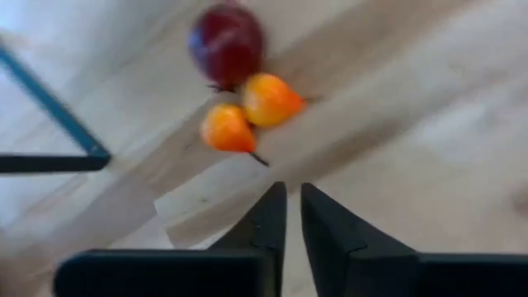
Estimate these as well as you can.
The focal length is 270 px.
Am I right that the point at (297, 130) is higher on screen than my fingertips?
Yes
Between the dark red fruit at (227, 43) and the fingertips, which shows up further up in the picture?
The dark red fruit at (227, 43)
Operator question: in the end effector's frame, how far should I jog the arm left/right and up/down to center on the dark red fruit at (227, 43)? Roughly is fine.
Left 3 cm and up 6 cm
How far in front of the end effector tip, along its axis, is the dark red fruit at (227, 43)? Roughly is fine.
Approximately 7 cm
